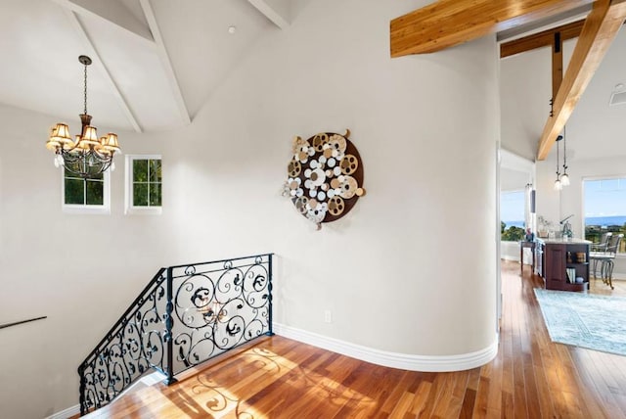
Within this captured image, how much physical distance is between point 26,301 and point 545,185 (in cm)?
1091

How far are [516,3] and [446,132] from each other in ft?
3.46

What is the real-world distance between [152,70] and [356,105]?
3.02 metres

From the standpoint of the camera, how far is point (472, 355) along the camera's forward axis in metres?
2.92

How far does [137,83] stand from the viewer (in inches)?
177

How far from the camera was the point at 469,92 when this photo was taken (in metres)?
2.94

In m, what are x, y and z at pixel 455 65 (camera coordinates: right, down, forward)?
(1.36, -1.37, 2.91)

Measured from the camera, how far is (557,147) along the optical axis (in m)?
7.57

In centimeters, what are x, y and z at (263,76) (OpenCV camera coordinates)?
(-66, -177, 408)

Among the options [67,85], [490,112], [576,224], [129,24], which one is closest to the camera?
[490,112]

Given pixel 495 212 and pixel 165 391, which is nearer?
pixel 165 391

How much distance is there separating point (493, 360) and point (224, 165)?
4.05 metres

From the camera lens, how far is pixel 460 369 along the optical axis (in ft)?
9.38

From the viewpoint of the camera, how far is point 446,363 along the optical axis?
285 centimetres

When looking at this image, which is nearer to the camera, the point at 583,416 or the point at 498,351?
the point at 583,416

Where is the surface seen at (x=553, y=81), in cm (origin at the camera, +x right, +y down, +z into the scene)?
(387, -206, 492)

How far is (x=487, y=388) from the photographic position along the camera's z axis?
2574 millimetres

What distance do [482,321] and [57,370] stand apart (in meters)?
6.05

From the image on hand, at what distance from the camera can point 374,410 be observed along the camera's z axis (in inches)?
90.0

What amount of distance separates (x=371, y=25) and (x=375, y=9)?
167 mm

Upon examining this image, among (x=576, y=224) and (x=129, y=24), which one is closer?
(x=129, y=24)

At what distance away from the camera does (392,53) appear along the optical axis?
300 centimetres

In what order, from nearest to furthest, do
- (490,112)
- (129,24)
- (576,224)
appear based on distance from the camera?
(490,112)
(129,24)
(576,224)
